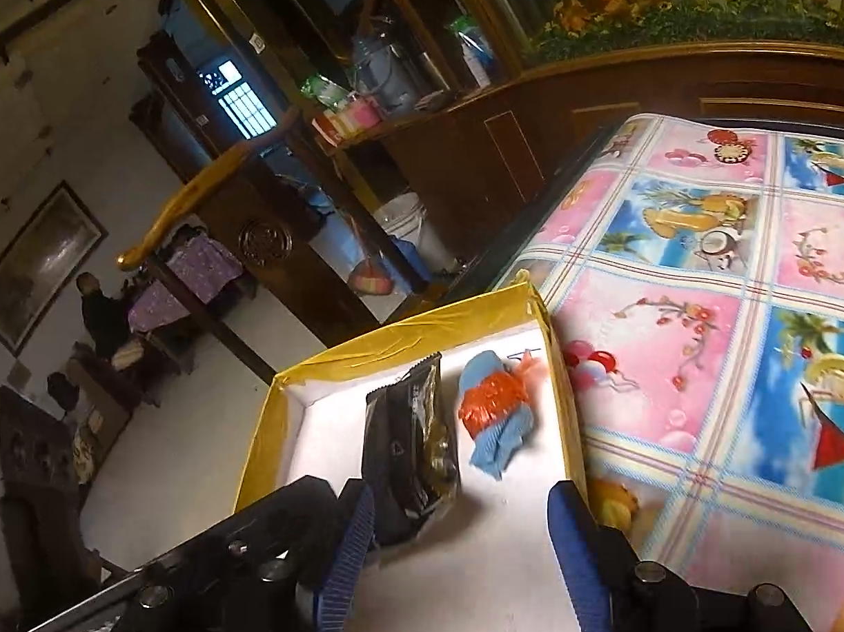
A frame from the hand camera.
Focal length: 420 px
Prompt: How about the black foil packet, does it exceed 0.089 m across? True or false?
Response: false

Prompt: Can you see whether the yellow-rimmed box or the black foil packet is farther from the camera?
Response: yellow-rimmed box

